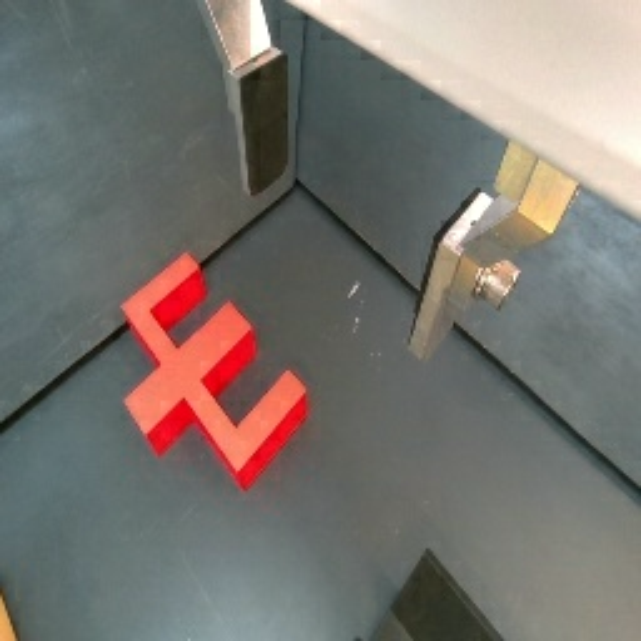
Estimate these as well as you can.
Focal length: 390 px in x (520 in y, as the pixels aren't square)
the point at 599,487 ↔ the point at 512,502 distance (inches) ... 2.7
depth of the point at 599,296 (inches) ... 11.6
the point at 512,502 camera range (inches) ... 11.2
